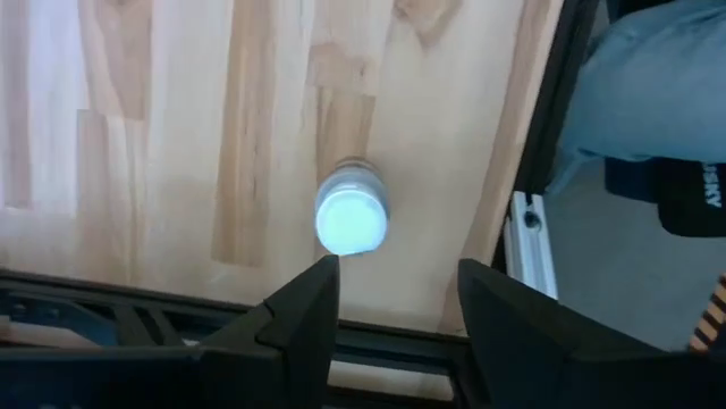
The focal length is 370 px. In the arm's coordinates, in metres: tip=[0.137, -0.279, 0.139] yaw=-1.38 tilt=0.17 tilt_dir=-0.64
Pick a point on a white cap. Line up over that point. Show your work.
White cap: pixel (352, 219)
Where the gripper would land: (382, 239)
Error right in the image ~ -0.012 m
Error up in the image ~ 0.008 m
Image right, in the arm's axes = (cos(yaw), sin(yaw)) = (cos(-1.38), sin(-1.38)) = (0.190, -0.982)
Image up, in the arm's axes = (-sin(yaw), cos(yaw)) = (0.982, 0.190)
Move = error right * image right + error up * image up = -0.012 * (0.190, -0.982) + 0.008 * (0.982, 0.190) = (0.006, 0.013) m
Target = tip + move = (0.137, -0.279) + (0.006, 0.013) = (0.143, -0.266) m
Distance to move = sqrt(0.006**2 + 0.013**2) = 0.014 m
Already lined up (within 0.02 m)? 0.014 < 0.02, so yes
